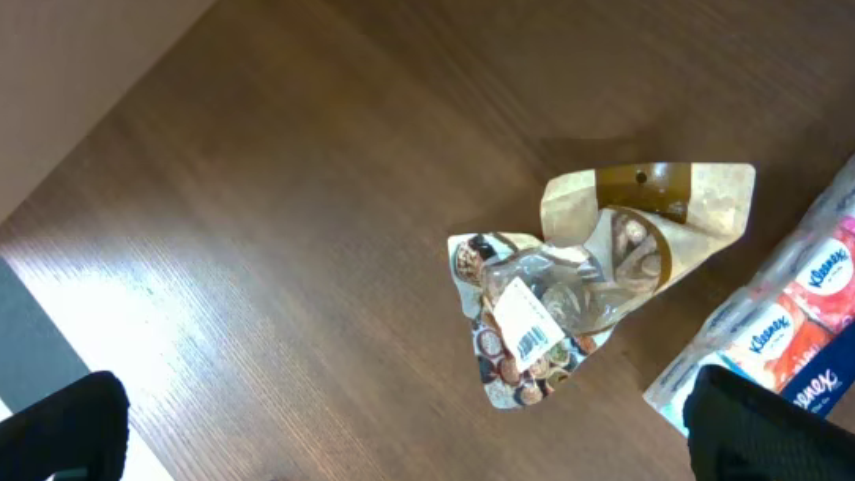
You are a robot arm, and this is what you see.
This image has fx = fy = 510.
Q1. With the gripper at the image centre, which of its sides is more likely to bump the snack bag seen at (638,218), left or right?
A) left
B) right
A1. B) right

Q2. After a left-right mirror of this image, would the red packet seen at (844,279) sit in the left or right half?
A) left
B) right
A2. A) left

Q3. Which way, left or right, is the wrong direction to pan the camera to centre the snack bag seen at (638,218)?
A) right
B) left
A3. B) left

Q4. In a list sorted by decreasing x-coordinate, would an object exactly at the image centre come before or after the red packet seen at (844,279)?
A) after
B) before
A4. A) after

